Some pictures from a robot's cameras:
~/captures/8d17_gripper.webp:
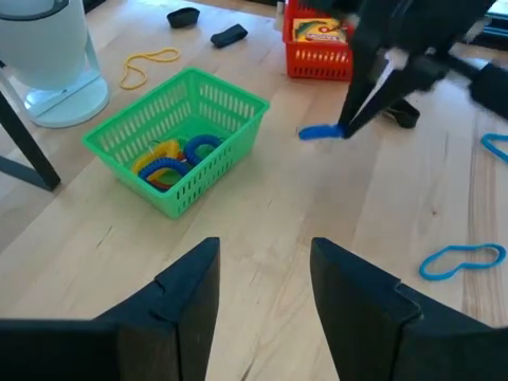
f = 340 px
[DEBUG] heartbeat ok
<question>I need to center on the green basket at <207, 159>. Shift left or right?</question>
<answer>left</answer>
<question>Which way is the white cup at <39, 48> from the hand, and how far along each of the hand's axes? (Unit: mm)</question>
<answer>197 left, then 76 up, then 258 forward</answer>
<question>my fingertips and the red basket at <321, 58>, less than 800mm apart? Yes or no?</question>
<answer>Yes</answer>
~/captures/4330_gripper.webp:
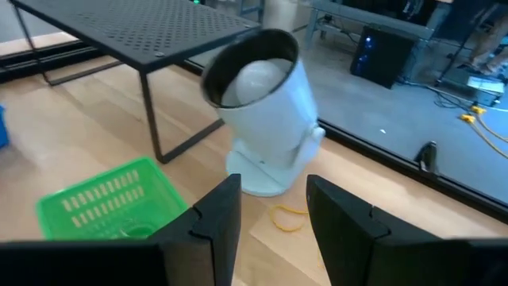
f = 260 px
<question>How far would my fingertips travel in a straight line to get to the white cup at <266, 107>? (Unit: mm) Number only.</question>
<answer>137</answer>
